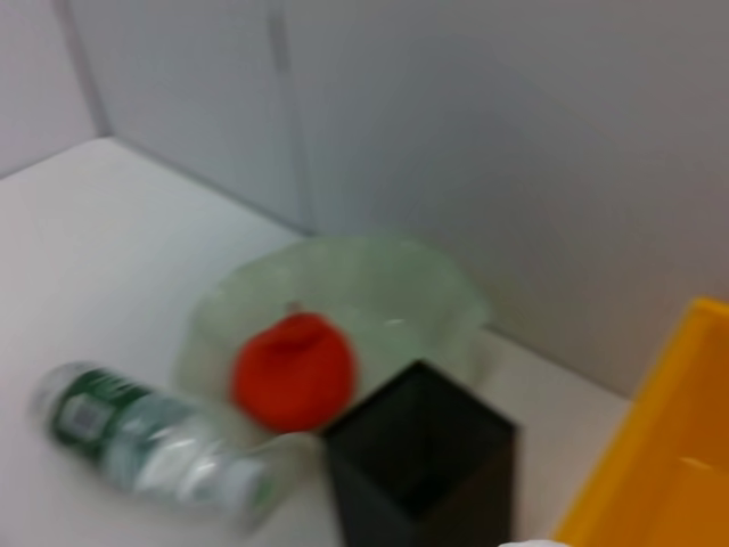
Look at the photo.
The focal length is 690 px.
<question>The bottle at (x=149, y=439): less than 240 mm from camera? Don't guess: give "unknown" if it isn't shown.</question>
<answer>No</answer>
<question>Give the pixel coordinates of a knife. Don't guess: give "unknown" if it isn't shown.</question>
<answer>unknown</answer>
